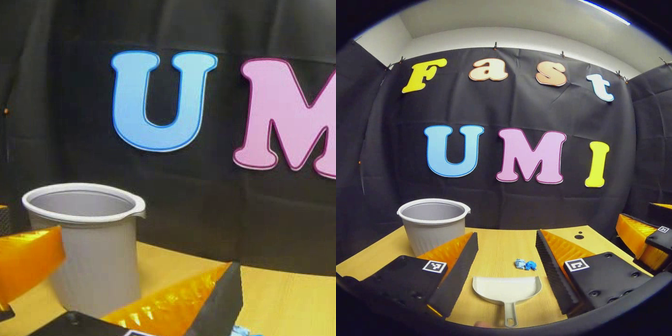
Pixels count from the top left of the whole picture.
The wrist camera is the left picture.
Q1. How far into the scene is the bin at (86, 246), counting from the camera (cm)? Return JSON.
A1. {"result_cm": 44.5}

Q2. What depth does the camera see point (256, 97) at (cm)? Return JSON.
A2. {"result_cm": 59.8}

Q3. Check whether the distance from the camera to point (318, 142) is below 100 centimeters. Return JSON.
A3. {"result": true}

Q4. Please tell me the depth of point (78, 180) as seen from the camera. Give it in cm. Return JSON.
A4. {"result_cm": 85.8}

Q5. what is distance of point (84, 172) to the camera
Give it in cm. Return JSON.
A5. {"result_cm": 84.0}

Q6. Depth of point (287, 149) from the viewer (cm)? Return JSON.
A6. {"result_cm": 58.3}

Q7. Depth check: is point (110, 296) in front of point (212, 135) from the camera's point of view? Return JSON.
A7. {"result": true}

